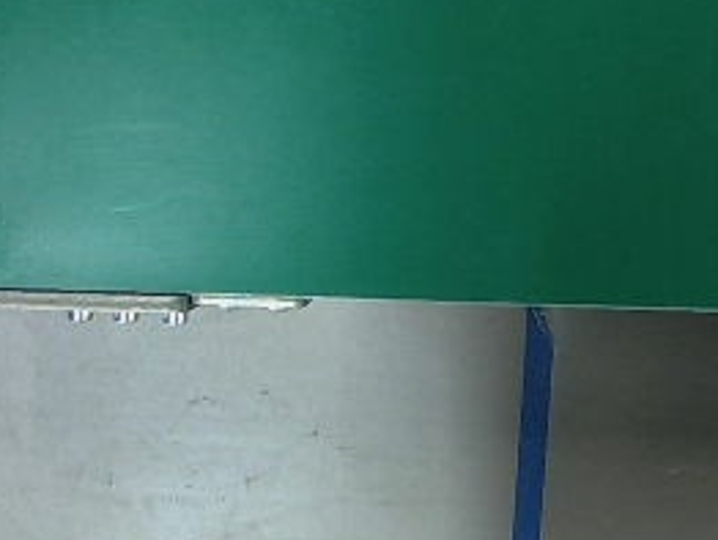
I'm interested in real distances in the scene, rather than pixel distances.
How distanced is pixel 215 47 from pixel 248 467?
0.157 m

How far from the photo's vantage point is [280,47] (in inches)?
14.68

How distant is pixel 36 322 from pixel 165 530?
8.7 cm

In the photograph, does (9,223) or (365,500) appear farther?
(365,500)

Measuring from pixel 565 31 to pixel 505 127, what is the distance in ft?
0.106

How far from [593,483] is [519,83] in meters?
0.157

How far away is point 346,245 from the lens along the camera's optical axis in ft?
1.231

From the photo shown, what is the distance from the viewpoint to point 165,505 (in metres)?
0.460

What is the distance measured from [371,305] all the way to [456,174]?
89 mm

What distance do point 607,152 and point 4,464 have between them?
24.3 centimetres

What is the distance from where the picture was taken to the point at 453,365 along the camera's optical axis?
447mm

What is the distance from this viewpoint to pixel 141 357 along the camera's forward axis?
455 millimetres

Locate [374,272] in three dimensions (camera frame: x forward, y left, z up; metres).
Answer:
(0.375, -0.005, -0.001)

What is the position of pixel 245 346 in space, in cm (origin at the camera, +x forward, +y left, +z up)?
(45.2, 4.0, -2.7)

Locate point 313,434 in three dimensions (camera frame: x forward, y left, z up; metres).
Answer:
(0.453, 0.016, -0.059)

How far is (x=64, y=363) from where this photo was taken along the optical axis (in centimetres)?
45.7

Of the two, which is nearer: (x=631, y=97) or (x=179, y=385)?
(x=631, y=97)

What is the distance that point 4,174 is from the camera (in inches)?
15.06

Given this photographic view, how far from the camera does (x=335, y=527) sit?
1.498 ft

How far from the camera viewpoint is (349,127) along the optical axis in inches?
14.69
